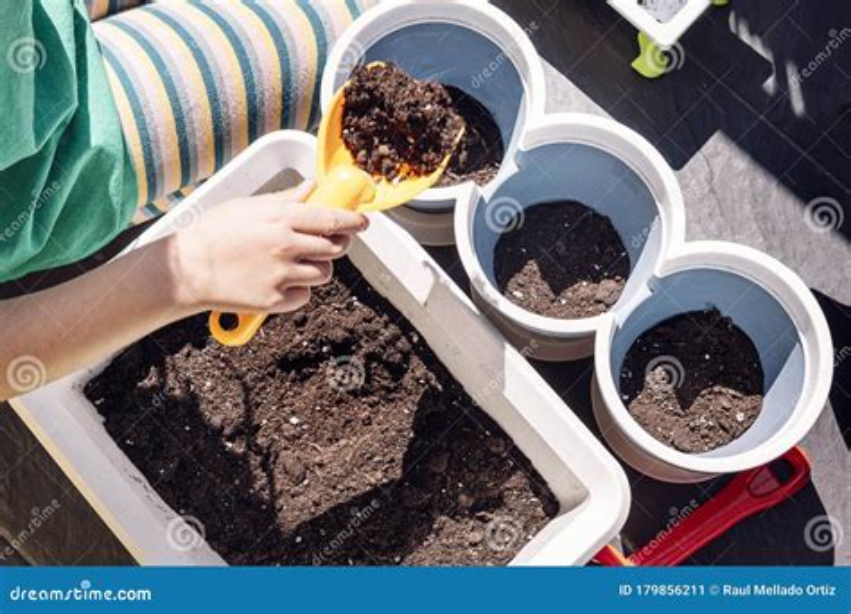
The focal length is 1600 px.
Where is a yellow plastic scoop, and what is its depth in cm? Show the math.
Location: (336, 196)
Edges: (218, 340), (462, 131)
Apparent size = √((462 − 218)² + (340 − 131)²) = 321 px
Real size ≈ 19.1 cm
Distance from the camera = focal length × real size ÷ apparent size = 1600 × 19.1 ÷ 321 = 95.2 cm
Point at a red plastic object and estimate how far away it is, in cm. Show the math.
Location: (719, 514)
Edges: (607, 566), (808, 462)
Apparent size = √((808 − 607)² + (566 − 462)²) = 226 px
Real size ≈ 16.5 cm
Distance from the camera = focal length × real size ÷ apparent size = 1600 × 16.5 ÷ 226 = 116.8 cm
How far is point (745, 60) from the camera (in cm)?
126.6
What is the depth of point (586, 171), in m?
1.089
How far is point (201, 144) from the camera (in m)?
1.042
